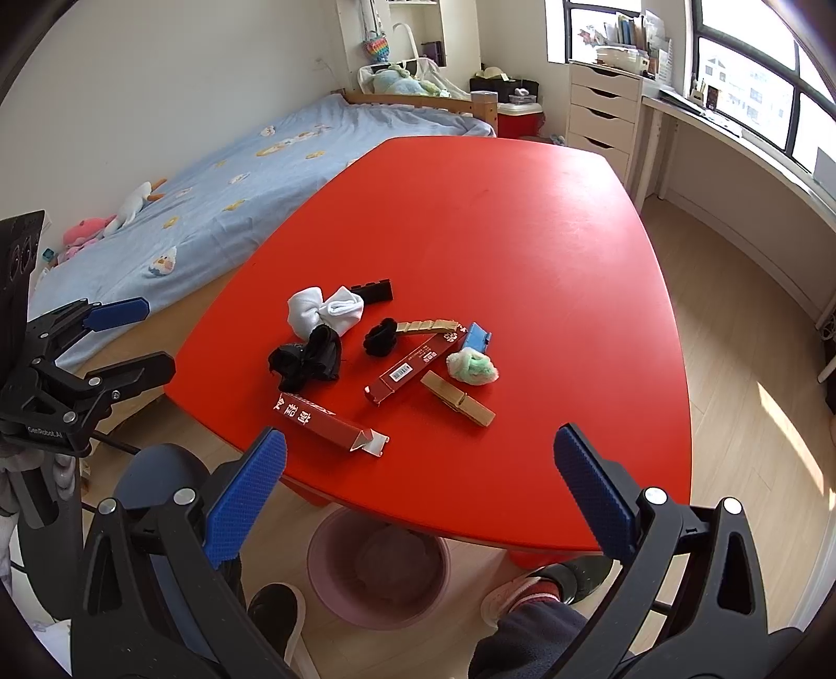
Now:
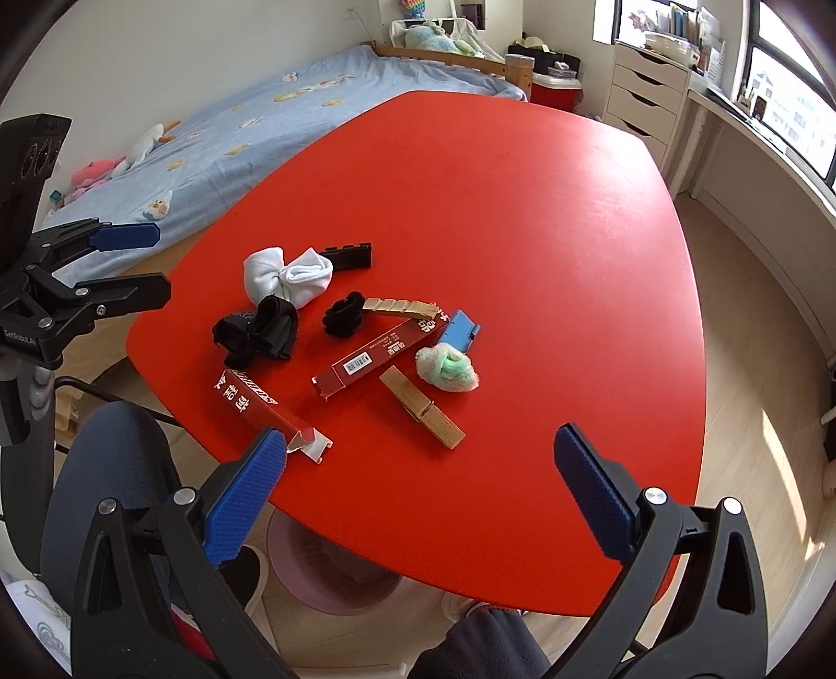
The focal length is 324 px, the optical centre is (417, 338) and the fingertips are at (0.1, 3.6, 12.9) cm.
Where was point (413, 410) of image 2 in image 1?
[452, 402]
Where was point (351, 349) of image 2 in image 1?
[393, 362]
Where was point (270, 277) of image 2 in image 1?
[313, 312]
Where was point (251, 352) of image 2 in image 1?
[304, 376]
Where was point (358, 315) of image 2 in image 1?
[393, 336]
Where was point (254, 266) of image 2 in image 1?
[299, 303]
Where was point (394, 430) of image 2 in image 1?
[437, 420]
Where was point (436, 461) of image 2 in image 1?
[475, 438]
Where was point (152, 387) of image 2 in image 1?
[206, 420]
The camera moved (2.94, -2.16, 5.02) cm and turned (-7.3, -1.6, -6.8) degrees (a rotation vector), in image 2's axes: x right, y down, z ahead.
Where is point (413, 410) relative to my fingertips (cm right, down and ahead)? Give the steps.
Match in image 1: (452, 402)
Lens distortion: small
Corrected for the turn = (452, 402) rotated by (7.3, 1.6, 6.8) degrees = (455, 364)
Shift in y = 364 - 410 = -46 px
Pixels from centre = 364 - 338 = 26 px
Depth = (focal length * move down - pixels from centre * move ahead) / shift = (324 * (-2.16) - 26 * 5.02) / (-46) = (-699.84 - 130.52) / (-46) = -830.36 / (-46) = 18.1 cm
Right of the camera = (x - centre x) * depth / focal length = (413 - 417) * 18.1 / 324 = -0.2 cm
Down from the camera = (y - centre y) * depth / focal length = (410 - 338) * 18.1 / 324 = 4.0 cm
Offset = (right, down, depth) - fingertips = (-0.2, 4.0, 18.1) - (0.1, 3.6, 12.9) = (-0.3, 0.4, 5.2) cm
Is that point where the fingertips would close? no
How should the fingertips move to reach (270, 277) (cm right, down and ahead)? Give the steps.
Match in image 1: (313, 312)
Lens distortion: too large to triangulate
Depth ≈ 21.0 cm
Right of the camera ≈ -10.4 cm
Down from the camera ≈ -4.3 cm
Offset = (right, down, depth) - fingertips = (-10.4, -4.3, 21.0) - (0.1, 3.6, 12.9) = (-10.5, -7.9, 8.1) cm
Is that point where the fingertips would close? no
